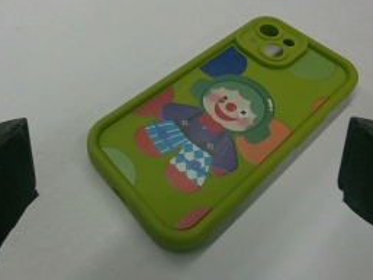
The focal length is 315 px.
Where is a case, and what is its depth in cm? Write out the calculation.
Position in the image: (224, 128)
Edge pixels: (182, 66), (269, 173)
Size in pixels = √((269 - 182)² + (173 - 66)²) = 138 px
Physical size ≈ 7.7 cm
Distance from the camera = focal length · physical size / size in pixels = 315 · 7.7 / 138 = 17.6 cm
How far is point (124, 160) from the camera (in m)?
0.154
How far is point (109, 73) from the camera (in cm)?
19.6
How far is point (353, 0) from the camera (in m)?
0.247
